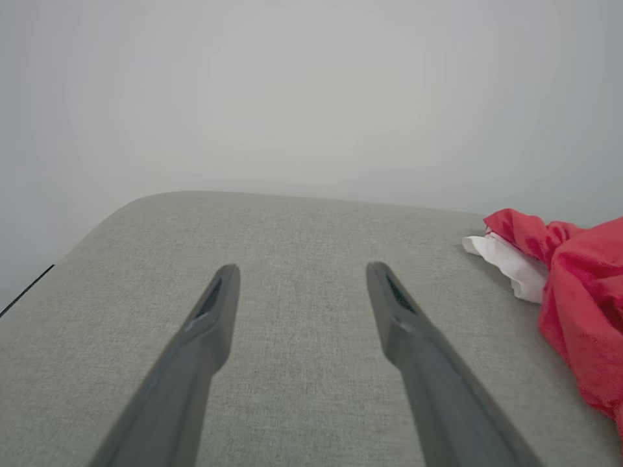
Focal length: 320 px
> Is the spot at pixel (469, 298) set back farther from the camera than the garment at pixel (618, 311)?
Yes.
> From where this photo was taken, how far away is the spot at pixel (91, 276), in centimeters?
I'd estimate 31.3 cm.
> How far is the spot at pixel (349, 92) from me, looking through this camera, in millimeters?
I'd say 497 mm.
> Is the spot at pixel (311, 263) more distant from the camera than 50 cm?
No.
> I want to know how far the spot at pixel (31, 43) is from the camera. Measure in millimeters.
456 mm from the camera.
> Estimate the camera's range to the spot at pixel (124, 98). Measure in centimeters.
I'd say 50.4 cm.
